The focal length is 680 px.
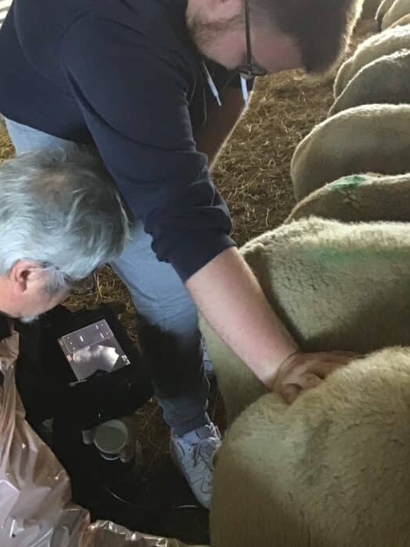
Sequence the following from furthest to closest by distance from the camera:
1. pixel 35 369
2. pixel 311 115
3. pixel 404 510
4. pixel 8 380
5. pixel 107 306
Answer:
pixel 311 115 → pixel 107 306 → pixel 35 369 → pixel 8 380 → pixel 404 510

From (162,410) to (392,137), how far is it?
1.13 metres

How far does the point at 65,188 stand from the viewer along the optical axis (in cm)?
125

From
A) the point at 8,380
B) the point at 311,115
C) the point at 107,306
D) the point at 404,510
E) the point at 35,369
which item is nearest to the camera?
the point at 404,510

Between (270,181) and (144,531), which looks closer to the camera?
(144,531)

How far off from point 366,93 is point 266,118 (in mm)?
2015

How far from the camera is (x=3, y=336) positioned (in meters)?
1.41

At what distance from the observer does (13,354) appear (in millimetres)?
1422

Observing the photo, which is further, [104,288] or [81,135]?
[104,288]

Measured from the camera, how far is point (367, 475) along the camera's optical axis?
0.86m

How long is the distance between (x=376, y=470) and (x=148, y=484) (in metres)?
1.31

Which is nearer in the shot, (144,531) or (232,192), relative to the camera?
(144,531)

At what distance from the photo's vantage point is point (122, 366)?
183 centimetres

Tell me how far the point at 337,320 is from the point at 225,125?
80 cm

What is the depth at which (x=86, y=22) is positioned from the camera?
3.89 ft

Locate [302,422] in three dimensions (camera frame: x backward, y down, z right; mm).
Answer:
(-963, 210, 138)

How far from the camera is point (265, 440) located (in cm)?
100

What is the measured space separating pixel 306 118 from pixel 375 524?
11.3 feet

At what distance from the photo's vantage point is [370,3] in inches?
220

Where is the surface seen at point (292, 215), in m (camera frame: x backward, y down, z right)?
(-1.57, -0.13, 0.20)

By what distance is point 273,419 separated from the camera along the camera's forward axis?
3.33 feet

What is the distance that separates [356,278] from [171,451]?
109 centimetres

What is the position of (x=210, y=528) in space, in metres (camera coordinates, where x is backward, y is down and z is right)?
(-1.10, 0.41, 0.01)
